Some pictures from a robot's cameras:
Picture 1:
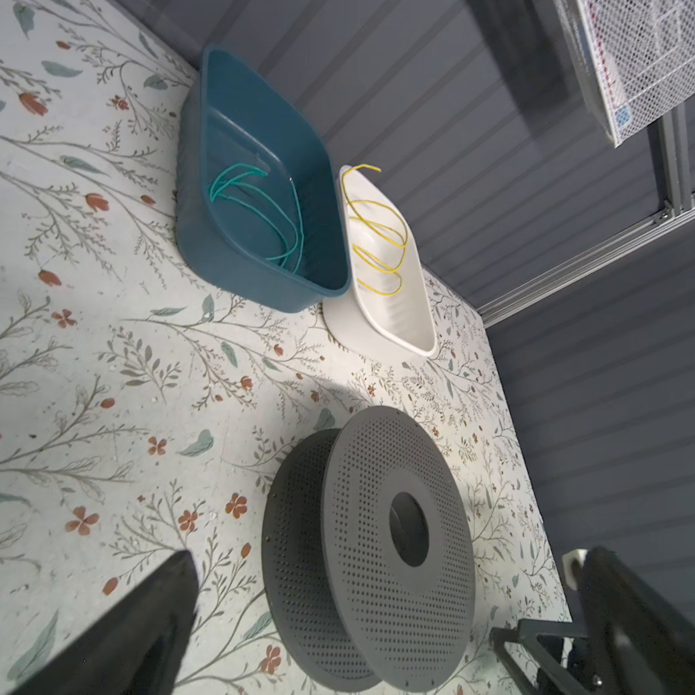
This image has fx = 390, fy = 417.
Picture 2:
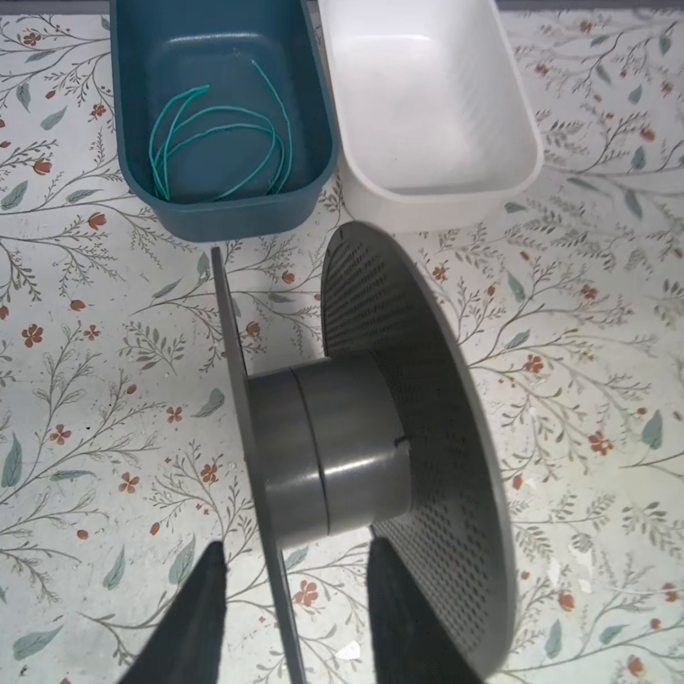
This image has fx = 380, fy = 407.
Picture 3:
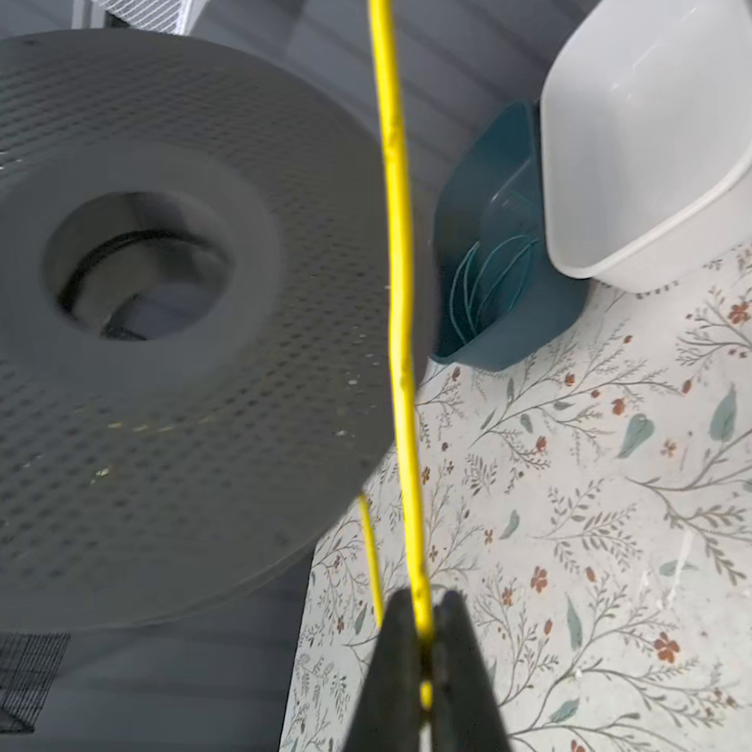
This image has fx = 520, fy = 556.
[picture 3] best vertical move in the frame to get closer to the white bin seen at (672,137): up
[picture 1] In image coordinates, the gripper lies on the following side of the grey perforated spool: right.
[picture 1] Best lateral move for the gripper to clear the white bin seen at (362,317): right.
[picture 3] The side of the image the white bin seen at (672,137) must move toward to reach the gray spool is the left.
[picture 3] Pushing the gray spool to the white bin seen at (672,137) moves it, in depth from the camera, farther
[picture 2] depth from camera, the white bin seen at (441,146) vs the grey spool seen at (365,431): farther
